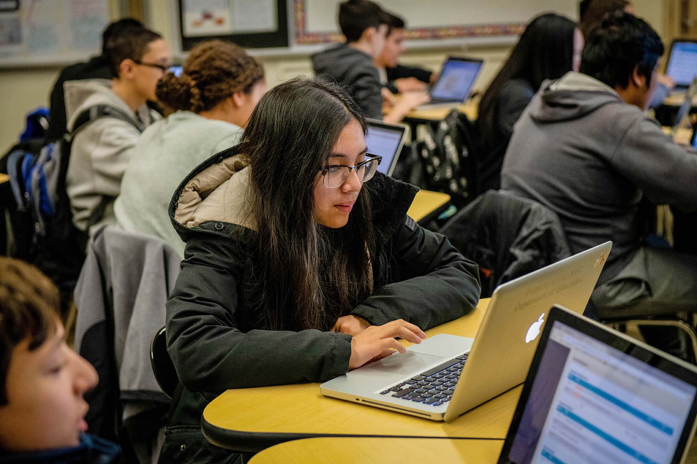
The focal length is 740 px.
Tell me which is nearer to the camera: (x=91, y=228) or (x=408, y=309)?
(x=408, y=309)

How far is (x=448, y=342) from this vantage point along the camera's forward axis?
1.35 m

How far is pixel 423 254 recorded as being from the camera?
1.60 metres

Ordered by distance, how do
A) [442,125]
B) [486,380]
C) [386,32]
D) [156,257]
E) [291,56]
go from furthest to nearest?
[291,56]
[386,32]
[442,125]
[156,257]
[486,380]

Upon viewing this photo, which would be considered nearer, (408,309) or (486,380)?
(486,380)

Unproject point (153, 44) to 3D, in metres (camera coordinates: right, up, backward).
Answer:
(-0.84, 0.80, -3.19)

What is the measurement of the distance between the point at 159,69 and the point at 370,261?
1996mm

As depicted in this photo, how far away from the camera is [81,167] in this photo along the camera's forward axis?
274cm

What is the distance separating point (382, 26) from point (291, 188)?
3249 millimetres

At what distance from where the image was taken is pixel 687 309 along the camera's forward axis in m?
2.20

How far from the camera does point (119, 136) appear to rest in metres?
2.70

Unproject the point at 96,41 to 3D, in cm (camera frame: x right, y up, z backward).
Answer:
(-206, 156, -610)

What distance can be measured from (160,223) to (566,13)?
4.62 meters

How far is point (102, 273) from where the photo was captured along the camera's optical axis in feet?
6.05

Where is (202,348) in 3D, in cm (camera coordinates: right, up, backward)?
(-23, -19, -118)

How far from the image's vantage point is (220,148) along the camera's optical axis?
2.06 metres

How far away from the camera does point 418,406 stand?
106 cm

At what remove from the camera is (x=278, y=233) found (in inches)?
52.9

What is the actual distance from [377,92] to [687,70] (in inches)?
84.5

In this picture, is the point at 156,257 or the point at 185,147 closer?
the point at 156,257

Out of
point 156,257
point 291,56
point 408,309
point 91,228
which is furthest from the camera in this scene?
point 291,56

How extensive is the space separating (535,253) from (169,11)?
16.4 feet

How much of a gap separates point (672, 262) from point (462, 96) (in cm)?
292
